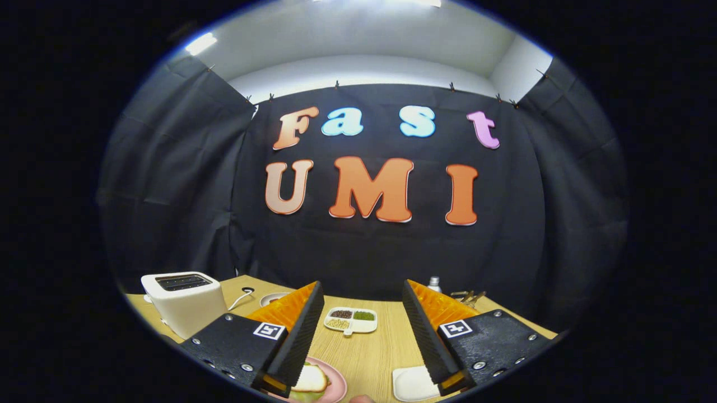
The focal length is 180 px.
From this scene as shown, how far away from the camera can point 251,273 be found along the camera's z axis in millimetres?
918

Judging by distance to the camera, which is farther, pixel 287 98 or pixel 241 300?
pixel 287 98

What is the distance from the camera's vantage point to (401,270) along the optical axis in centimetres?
74.9

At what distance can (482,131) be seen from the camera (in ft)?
2.611

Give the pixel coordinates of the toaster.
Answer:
(184, 302)

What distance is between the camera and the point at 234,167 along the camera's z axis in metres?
0.953

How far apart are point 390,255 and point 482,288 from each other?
52.1cm

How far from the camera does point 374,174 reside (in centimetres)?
82.8

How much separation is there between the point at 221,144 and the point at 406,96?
3.978 feet

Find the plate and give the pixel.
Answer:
(336, 386)

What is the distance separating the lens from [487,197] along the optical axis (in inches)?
29.22

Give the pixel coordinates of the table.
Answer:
[364,350]

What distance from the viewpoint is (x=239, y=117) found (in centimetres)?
94.0

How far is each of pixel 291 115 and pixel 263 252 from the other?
39.41 inches

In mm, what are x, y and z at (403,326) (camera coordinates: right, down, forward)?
(118, 401, 433)

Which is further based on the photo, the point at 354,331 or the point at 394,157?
the point at 394,157

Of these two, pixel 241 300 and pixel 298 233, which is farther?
pixel 298 233

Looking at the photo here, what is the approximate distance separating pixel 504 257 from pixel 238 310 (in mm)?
1124

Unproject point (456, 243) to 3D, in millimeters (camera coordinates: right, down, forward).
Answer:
(416, 175, 734)

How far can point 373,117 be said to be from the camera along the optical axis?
0.889m
